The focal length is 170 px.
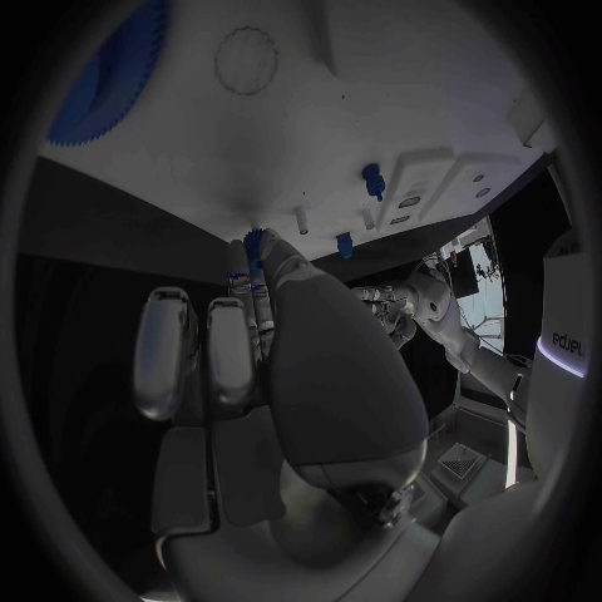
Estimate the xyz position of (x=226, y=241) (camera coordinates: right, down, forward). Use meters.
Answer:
(-0.070, -0.047, 0.154)

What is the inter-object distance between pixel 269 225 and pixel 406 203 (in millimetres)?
144

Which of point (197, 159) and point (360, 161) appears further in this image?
point (360, 161)

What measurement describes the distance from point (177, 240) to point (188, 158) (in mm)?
82

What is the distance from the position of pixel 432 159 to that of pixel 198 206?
0.574 feet

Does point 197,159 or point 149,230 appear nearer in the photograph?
point 197,159

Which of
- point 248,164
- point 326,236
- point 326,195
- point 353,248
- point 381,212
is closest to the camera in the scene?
point 248,164

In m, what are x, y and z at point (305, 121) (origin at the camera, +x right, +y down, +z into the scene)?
(0.004, -0.071, 0.066)

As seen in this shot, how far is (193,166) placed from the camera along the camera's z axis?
0.069 meters

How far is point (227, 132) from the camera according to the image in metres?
0.060

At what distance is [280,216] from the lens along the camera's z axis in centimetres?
14.3

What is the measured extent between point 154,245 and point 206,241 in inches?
1.99

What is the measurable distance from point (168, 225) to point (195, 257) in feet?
0.215

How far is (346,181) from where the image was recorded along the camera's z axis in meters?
0.116

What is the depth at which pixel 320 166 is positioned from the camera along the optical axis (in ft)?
0.319

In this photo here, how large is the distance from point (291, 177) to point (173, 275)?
186 millimetres

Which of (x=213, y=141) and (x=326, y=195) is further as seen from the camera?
(x=326, y=195)

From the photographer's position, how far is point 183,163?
0.214 feet

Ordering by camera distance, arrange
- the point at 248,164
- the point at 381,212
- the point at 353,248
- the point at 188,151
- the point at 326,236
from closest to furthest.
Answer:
the point at 188,151, the point at 248,164, the point at 381,212, the point at 326,236, the point at 353,248

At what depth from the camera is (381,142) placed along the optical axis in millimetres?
82

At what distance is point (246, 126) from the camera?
0.061 m

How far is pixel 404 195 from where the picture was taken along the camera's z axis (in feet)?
0.422

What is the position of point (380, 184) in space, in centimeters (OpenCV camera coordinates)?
(6.1, -6.7, 10.3)
